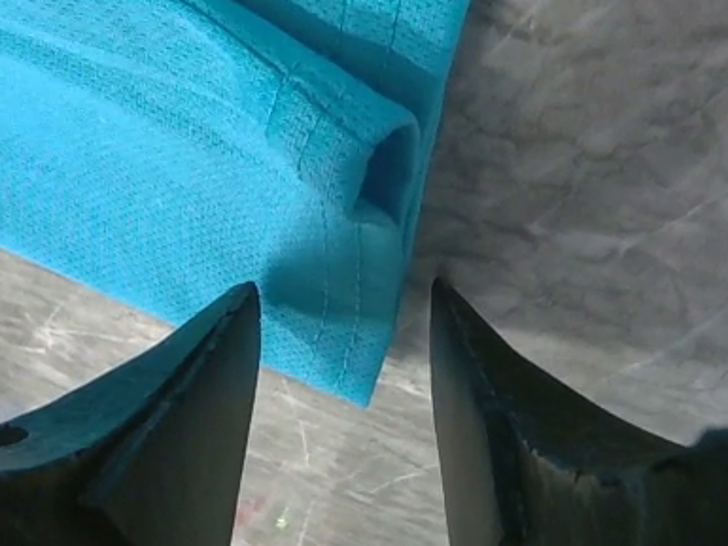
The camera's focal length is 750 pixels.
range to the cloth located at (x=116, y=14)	4 inches.
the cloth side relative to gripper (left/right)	Left.
